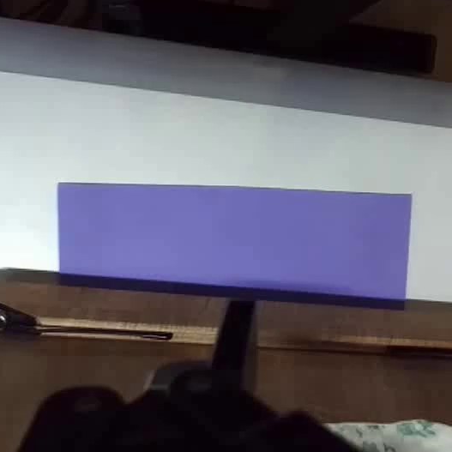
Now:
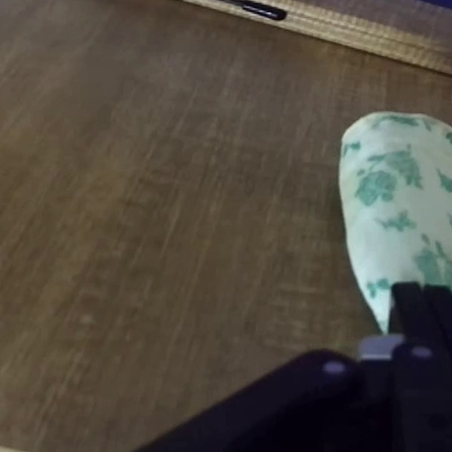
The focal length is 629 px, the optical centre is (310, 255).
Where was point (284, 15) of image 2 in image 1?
[171, 335]
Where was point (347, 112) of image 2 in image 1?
hidden
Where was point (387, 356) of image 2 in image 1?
on the gripper
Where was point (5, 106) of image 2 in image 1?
out of view
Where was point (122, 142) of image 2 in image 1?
out of view
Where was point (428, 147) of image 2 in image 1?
hidden
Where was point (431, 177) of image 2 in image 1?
out of view
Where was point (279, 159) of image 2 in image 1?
out of view
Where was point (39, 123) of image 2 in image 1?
out of view
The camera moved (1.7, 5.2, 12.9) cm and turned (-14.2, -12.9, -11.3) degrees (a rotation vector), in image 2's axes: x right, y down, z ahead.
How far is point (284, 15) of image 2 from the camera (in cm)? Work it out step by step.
Match in image 1: (171, 335)
Lens distortion: small
Without the rotation = (171, 335) rotated by (14.2, 12.9, 11.3) degrees = (317, 164)
Disparity in y = 164 - 15 = 149 px
Pixels from centre = 164 - 255 = -91 px
Depth = (focal length · move down - pixels from centre · move ahead) / disparity = (629 · 5.2 - (-91) · 12.9) / 149 = (3270.8 - (-1173.9)) / 149 = 4444.7 / 149 = 29.8 cm
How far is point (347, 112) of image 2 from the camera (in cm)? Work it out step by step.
Match in image 1: hidden, so can't triangulate
Estimated depth ≈ 26.7 cm
